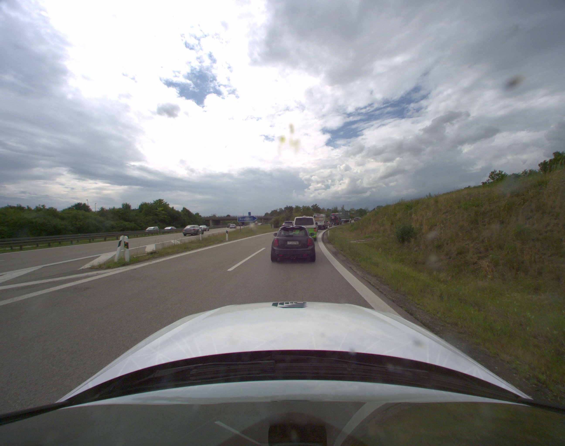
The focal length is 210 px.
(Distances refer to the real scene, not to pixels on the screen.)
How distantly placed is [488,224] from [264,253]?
30.6 ft

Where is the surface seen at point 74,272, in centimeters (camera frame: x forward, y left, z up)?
(693, 695, -163)

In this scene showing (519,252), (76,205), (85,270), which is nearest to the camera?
(519,252)

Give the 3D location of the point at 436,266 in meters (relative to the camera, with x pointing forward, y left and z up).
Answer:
(7.86, -5.57, -1.66)

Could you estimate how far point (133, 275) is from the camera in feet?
21.0

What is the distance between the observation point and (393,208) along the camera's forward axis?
2030cm

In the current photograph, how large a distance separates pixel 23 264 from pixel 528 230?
61.6ft

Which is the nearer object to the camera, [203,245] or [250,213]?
[203,245]

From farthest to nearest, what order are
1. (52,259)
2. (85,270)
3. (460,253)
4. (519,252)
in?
(52,259) → (460,253) → (85,270) → (519,252)

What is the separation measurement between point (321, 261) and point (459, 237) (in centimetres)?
588

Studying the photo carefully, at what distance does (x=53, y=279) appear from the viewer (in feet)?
20.1

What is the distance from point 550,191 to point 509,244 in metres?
3.16

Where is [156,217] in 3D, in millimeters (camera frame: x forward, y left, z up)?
(75160, 46144, 1665)

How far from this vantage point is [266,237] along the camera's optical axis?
2049 cm

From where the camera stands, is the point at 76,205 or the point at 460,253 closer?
the point at 460,253

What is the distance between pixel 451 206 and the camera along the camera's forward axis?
12017mm

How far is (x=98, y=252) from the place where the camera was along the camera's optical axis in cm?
1263

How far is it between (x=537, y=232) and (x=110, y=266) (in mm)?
13943

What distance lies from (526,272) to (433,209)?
8.80m

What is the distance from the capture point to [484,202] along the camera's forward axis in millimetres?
9841

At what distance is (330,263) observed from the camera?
303 inches

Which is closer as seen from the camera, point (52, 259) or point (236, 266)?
point (236, 266)

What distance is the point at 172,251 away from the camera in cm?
1101
